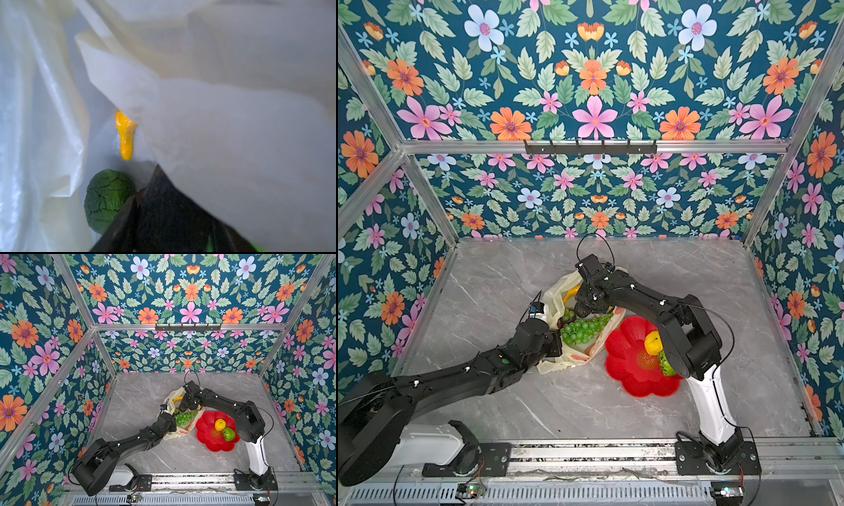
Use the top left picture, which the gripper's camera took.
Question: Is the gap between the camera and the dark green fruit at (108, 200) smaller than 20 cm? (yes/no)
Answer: Yes.

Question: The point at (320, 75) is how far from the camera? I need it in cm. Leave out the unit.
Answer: 9.4

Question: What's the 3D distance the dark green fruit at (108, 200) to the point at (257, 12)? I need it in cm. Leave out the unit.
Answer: 21.0

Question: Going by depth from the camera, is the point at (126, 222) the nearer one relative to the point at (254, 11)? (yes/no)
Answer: Yes.

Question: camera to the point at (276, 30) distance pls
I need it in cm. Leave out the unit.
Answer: 10.1

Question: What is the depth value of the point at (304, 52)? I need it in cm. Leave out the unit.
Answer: 9.6

